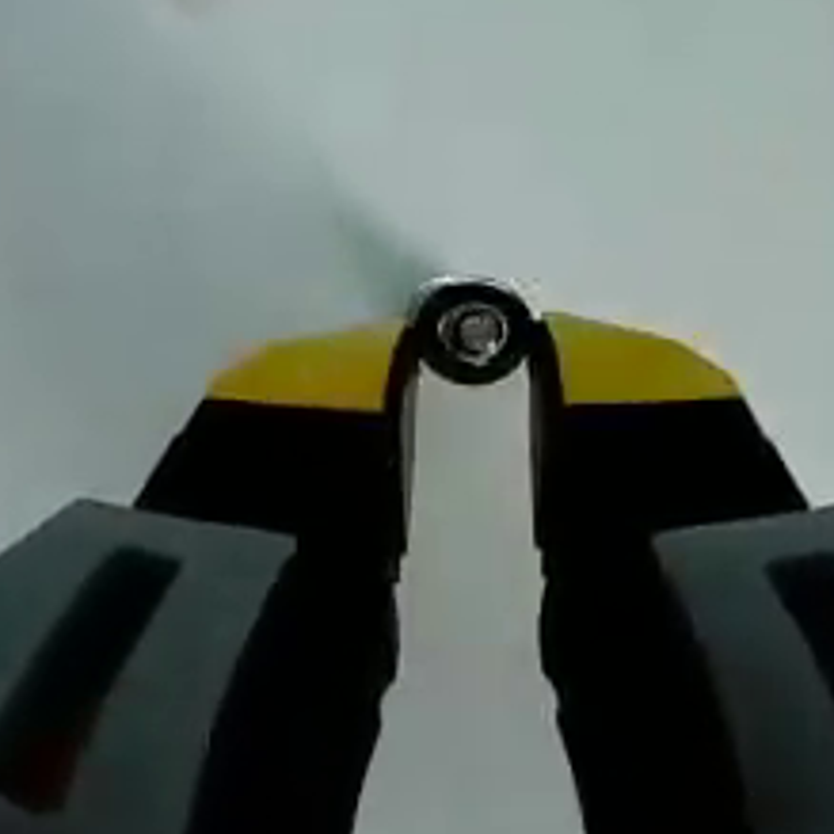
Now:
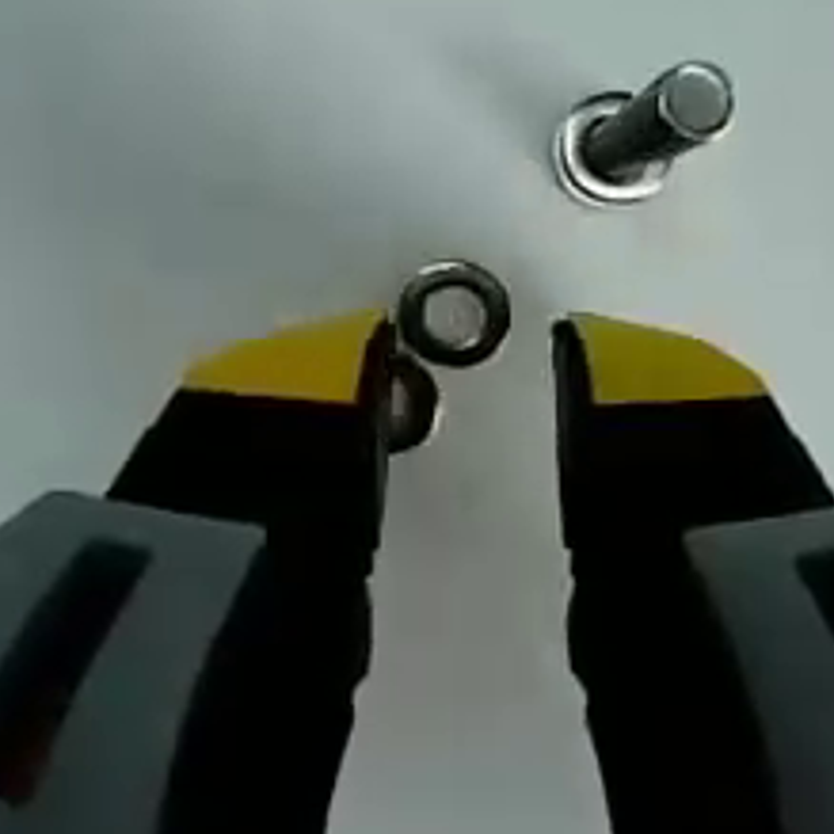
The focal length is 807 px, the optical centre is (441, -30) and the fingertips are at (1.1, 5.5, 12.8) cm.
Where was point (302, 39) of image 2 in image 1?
[217, 213]
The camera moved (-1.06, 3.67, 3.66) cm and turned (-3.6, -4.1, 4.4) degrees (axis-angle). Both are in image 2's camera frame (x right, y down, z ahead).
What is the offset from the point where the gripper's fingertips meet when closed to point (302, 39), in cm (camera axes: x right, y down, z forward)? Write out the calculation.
Same point in image 1: (217, 213)
Lens distortion: too large to triangulate
Estimated depth ≈ 14.7 cm
Right of the camera = (x − centre x) × depth / focal length = (302 − 441) × 14.7 / 807 = -2.5 cm
Down from the camera = (y − centre y) × depth / focal length = (39 − (-30)) × 14.7 / 807 = 1.3 cm
Offset = (right, down, depth) − fingertips = (-2.5, 1.3, 14.7) − (1.1, 5.5, 12.8) = (-3.6, -4.2, 1.9) cm
Would closing now pinch that exact spot? no
